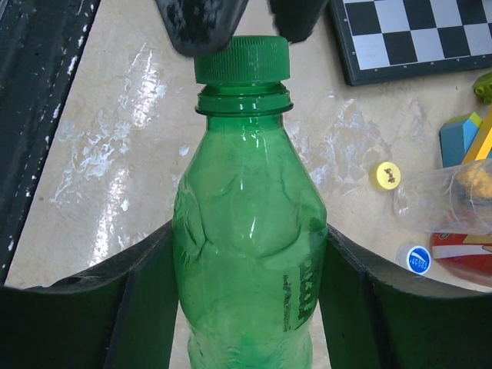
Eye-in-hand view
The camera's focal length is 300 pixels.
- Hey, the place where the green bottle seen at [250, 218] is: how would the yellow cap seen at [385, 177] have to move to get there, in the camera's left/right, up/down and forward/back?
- Left: 13.7 cm; down: 2.1 cm; back: 21.4 cm.
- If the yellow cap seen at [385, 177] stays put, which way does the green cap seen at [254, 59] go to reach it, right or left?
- Right.
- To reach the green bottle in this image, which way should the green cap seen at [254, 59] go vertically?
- Down.
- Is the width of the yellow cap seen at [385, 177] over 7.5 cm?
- No.
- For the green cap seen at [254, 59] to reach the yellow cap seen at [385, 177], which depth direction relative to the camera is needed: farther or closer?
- Farther.
